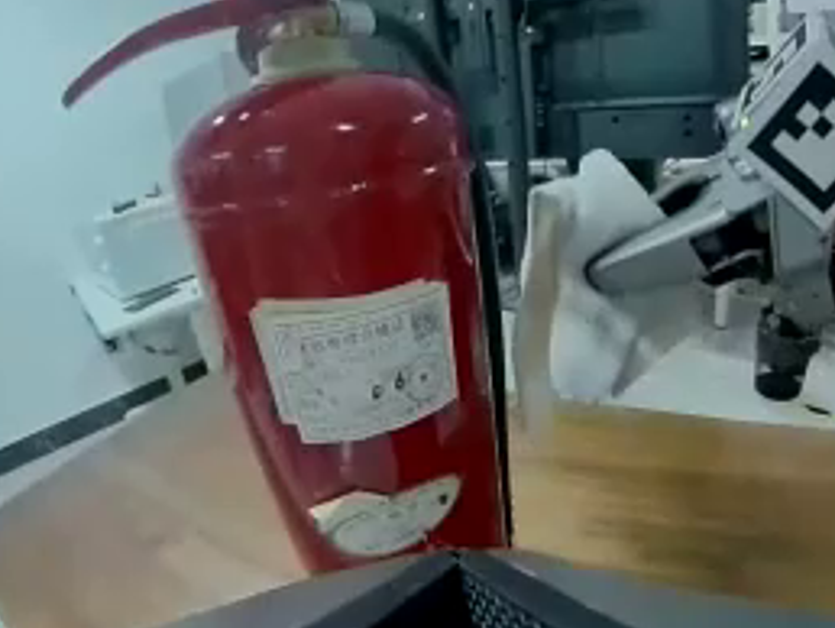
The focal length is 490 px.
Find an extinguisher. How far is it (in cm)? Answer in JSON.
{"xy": [334, 192], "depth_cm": 15.5}
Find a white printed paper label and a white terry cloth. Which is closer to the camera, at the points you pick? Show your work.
White printed paper label: at (364, 364), depth ≈ 17.4 cm
White terry cloth: at (580, 347), depth ≈ 31.3 cm
Comparison: 17.4 < 31.3
Closer: white printed paper label
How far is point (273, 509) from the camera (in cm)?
50.7
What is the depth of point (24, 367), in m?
1.737
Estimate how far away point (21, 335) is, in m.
1.711
